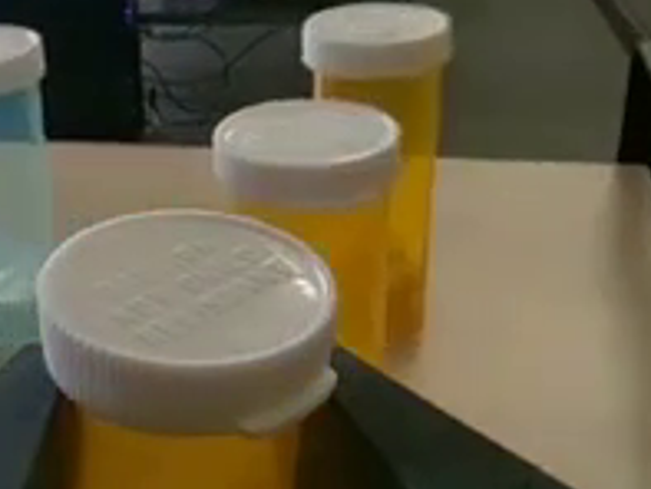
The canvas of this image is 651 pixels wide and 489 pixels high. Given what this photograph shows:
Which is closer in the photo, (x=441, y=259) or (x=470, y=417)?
(x=470, y=417)

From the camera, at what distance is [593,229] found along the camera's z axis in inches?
10.73

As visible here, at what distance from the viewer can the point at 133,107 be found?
2751 millimetres

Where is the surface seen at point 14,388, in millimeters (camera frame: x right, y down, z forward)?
(-27, 12, 89)

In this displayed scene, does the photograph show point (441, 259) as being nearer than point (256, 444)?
No

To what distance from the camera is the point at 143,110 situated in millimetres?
2991

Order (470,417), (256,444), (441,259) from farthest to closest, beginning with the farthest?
(441,259) > (470,417) > (256,444)

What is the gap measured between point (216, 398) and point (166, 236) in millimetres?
24

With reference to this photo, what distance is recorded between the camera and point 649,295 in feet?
0.803

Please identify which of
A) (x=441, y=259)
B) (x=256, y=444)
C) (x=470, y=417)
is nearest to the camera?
(x=256, y=444)

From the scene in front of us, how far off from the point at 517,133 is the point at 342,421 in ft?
10.034

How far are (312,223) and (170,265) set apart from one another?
5.4 centimetres

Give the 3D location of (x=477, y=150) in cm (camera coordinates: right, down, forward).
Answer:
(38.2, -25.2, 299.2)

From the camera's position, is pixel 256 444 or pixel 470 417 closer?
pixel 256 444

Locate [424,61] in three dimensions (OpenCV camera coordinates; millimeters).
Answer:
(17, -33, 201)

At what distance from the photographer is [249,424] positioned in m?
0.090

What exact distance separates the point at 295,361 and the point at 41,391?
0.85 inches

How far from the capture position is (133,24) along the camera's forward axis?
8.761 feet

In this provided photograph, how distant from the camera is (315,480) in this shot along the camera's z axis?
0.094m

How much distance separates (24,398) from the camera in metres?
0.088

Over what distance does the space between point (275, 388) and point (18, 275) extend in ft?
0.445

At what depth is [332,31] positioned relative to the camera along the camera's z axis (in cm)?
20.3

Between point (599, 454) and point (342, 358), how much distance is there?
107mm
